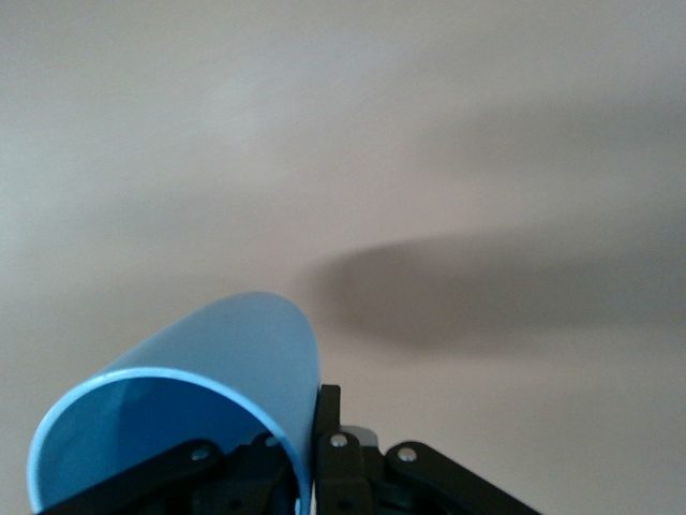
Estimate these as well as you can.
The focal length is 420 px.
The cup at (204, 408) is less than 10cm from camera, true?
=> no
Find the depth of the surface at (374, 328). [centimeters]
=> ~26.1cm
Is the surface at (367, 195) less than 50cm away from where the picture was taken?
=> yes
At what distance from the camera does the surface at (566, 224) appear? [centimeters]
=> ~21.4cm
Tell me the distance from the viewpoint to the surface at (488, 91). [centimeters]
=> ~20.1cm
Which is the more distant of the surface at (570, 70) and the surface at (643, 468)?
=> the surface at (643, 468)
what depth is the surface at (645, 99) at
[centimeters]
=> ~18.8cm
